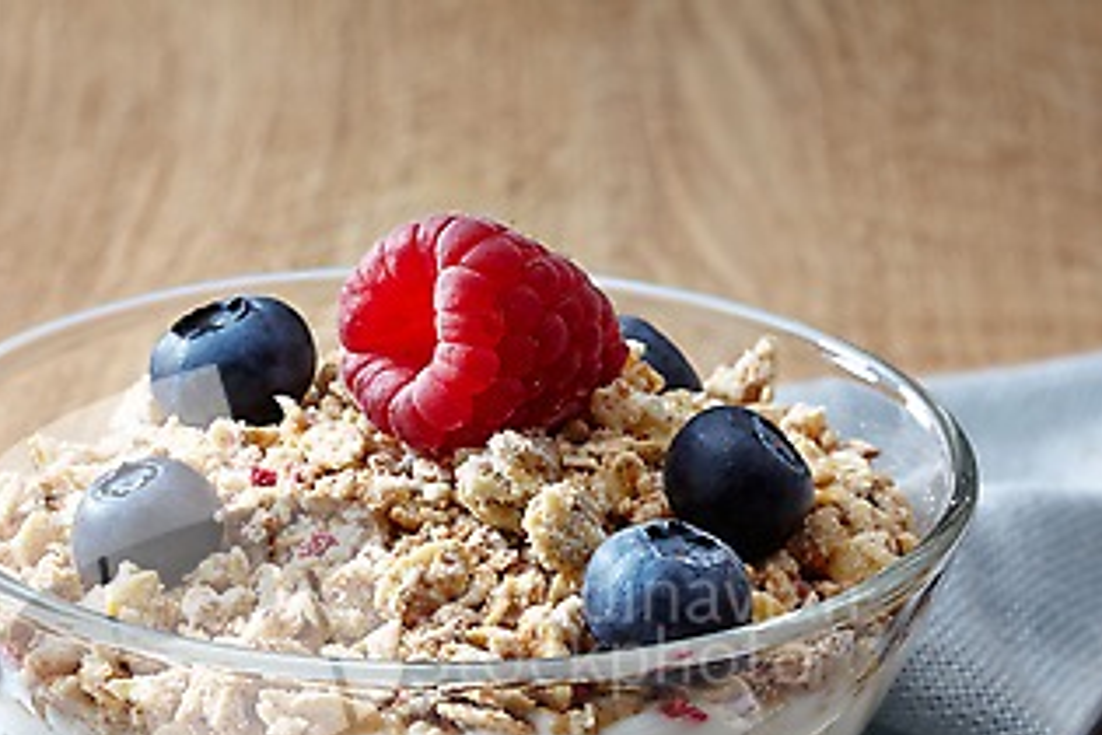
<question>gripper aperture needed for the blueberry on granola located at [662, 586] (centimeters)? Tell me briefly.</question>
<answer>It measures about 1.7 centimetres.</answer>
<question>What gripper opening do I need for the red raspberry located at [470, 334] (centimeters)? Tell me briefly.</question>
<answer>About 2.5 centimetres across.</answer>
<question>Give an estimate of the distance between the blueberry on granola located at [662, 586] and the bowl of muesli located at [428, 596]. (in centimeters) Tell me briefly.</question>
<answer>I get 2.6 centimetres.</answer>
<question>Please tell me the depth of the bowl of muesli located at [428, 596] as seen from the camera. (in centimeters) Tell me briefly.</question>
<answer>It's roughly 43.4 centimetres from the lens.</answer>
